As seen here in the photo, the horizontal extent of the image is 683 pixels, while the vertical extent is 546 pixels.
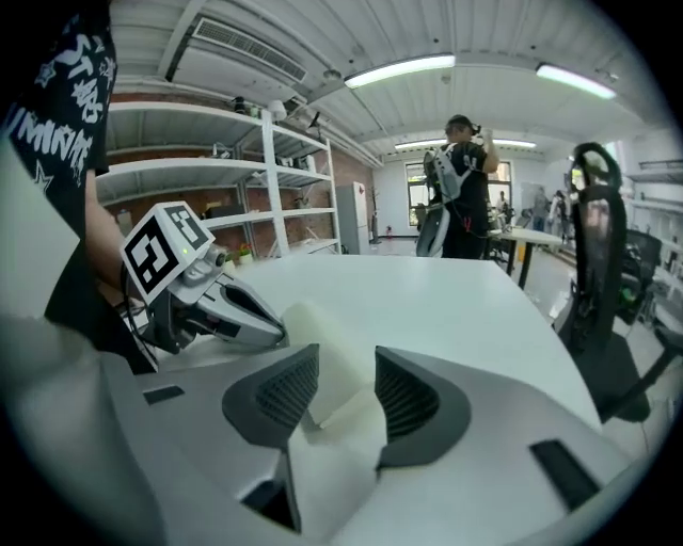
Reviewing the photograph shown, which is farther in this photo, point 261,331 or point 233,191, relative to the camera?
point 233,191

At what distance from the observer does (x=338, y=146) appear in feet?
10.00

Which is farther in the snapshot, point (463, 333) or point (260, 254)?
point (260, 254)

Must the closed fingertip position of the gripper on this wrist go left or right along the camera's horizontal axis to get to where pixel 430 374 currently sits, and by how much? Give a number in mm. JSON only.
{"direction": "right", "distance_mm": 47}

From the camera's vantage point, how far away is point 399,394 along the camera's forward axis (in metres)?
0.07

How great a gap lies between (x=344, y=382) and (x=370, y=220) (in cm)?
479.8

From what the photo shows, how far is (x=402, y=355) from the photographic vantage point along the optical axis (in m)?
0.08

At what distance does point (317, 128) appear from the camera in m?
1.69

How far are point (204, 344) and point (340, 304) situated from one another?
0.24m

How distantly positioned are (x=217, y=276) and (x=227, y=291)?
0.075ft

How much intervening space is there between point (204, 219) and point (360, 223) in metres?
2.44

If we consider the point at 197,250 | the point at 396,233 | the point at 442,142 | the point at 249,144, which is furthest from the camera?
the point at 396,233

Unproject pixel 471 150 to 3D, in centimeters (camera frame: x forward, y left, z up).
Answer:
(72.1, -81.4, 76.6)

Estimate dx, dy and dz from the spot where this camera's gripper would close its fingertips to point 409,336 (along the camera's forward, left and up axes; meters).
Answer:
(0.084, -0.091, -0.032)

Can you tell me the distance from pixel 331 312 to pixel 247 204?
6.086 feet

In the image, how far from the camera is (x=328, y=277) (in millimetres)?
414

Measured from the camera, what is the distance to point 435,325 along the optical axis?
0.652 ft

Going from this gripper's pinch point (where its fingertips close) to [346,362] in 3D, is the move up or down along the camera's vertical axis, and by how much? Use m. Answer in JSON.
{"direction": "down", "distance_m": 0.041}

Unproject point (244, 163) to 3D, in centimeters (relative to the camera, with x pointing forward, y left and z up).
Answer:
(98.1, 75.0, 81.6)

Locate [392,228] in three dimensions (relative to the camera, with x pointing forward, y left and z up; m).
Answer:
(5.092, -1.602, 1.383)

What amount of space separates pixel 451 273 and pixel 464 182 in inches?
37.68

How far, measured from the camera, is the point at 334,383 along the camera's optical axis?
12.8 centimetres

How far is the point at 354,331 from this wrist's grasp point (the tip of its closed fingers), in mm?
115

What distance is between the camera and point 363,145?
3568mm

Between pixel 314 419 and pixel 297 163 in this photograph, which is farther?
pixel 297 163

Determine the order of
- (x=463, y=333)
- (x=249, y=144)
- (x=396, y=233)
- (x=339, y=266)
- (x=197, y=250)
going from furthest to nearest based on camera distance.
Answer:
(x=396, y=233), (x=249, y=144), (x=339, y=266), (x=463, y=333), (x=197, y=250)

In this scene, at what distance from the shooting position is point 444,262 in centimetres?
42.1
